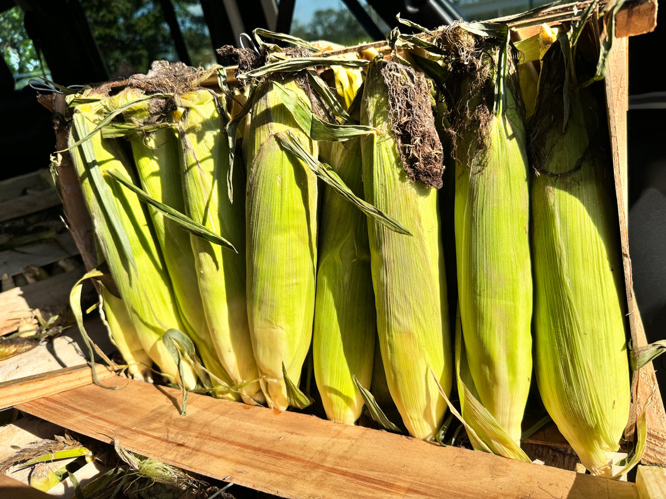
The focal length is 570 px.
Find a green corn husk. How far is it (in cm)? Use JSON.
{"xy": [577, 268], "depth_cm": 33.1}
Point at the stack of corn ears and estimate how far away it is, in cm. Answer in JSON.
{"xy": [369, 256], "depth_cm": 39.3}
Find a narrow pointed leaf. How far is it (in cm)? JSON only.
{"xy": [172, 213], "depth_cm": 41.4}
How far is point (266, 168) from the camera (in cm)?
38.4
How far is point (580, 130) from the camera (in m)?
0.328
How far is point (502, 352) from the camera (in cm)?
34.5
